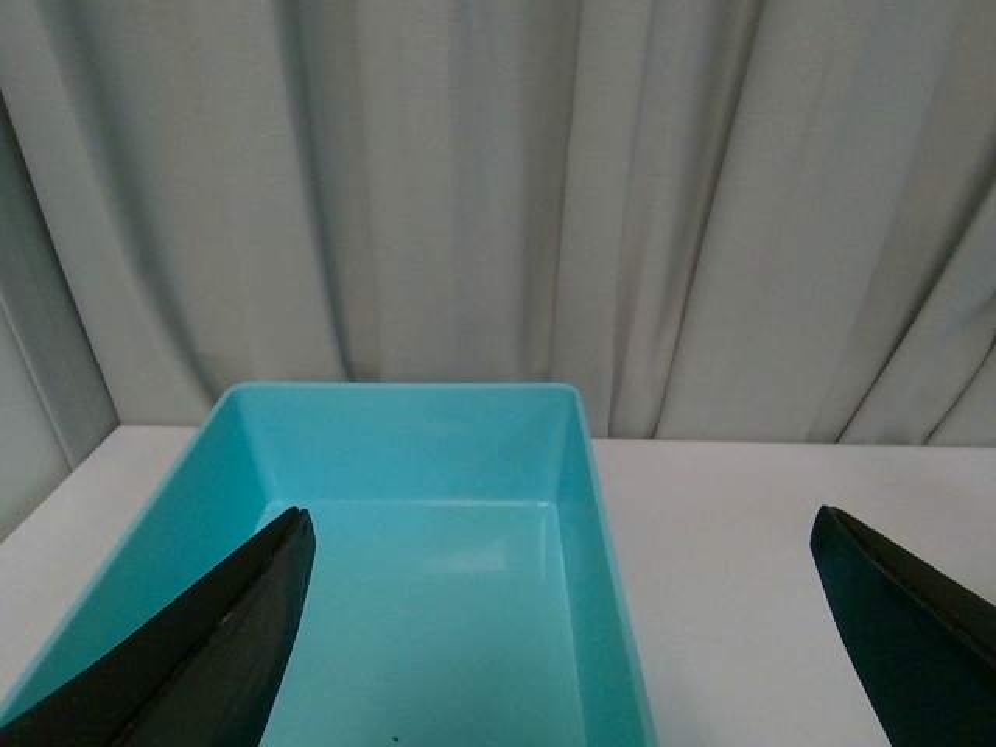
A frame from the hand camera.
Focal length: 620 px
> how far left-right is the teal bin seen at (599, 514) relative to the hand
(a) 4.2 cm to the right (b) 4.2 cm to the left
a
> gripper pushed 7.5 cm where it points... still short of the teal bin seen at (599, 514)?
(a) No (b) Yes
b
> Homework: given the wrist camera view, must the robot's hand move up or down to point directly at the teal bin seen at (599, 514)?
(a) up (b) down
b
